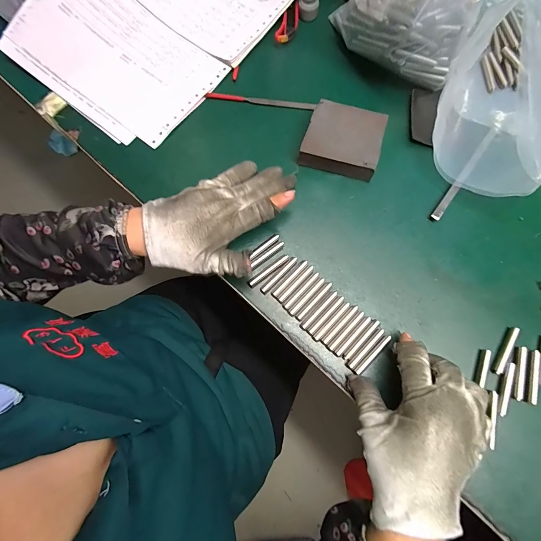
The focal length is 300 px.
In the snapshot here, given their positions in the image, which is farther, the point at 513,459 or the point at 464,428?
the point at 513,459

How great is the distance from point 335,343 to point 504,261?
0.645ft

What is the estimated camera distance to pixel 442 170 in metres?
0.317

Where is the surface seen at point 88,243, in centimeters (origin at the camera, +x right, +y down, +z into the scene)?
(-15.5, -2.3, 25.3)

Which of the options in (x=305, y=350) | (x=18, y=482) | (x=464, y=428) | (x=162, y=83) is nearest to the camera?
(x=18, y=482)

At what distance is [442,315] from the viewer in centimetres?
29.4

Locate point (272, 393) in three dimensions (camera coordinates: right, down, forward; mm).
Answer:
(4, 202, 488)

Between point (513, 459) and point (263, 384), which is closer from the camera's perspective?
point (513, 459)

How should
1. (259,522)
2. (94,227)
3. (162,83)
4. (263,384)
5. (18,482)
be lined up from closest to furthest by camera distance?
1. (18,482)
2. (94,227)
3. (162,83)
4. (263,384)
5. (259,522)

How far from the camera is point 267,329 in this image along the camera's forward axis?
1.561 feet

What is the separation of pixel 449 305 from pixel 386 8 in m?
0.293

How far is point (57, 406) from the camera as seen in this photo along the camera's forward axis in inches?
6.70

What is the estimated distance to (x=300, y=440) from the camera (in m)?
0.921

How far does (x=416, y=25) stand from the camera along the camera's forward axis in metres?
0.283

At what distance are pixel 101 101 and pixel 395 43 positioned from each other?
33.4cm

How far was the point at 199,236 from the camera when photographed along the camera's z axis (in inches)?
10.55

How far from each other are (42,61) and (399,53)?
419mm

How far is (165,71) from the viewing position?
36.7cm

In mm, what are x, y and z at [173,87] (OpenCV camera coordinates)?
(-116, -219, 356)

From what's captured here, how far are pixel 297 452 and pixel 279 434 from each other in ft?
1.726

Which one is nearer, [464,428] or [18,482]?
[18,482]

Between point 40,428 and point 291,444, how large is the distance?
910mm

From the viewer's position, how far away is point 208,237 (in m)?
0.270
